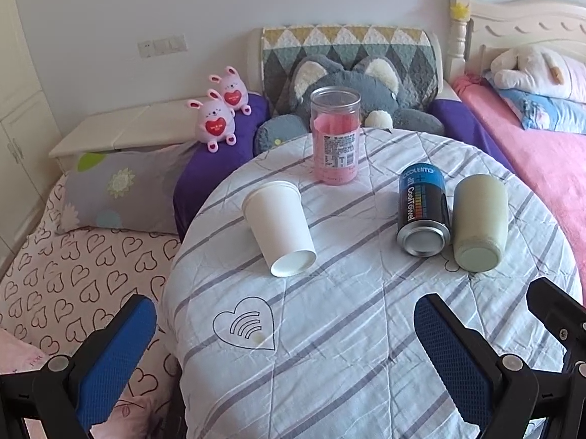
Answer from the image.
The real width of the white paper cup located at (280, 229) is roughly 6 centimeters.
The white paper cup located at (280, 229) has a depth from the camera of 33 centimeters.
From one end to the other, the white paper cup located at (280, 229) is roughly 11 centimeters.
